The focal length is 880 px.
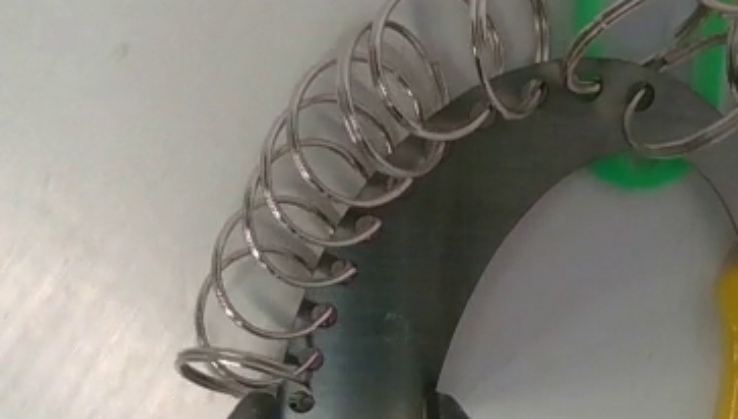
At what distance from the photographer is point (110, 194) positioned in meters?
0.14

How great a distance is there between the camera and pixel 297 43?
0.437 ft

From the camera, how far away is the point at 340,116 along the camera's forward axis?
0.13 m

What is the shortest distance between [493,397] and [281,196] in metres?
0.05

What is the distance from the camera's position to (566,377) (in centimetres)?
14.6

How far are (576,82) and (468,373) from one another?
5.0 centimetres

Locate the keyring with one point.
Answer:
(448, 190)

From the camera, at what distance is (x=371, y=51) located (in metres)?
0.13

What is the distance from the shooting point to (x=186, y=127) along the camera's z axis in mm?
136

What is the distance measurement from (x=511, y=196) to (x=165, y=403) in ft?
0.23

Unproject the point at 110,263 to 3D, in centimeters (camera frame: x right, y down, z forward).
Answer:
(-4.2, 0.9, 14.2)

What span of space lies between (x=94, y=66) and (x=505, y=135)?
62 millimetres

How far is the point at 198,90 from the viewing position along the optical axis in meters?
0.14

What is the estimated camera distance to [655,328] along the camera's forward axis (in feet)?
0.47

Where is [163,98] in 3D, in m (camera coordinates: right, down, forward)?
(-0.031, -0.016, 0.135)
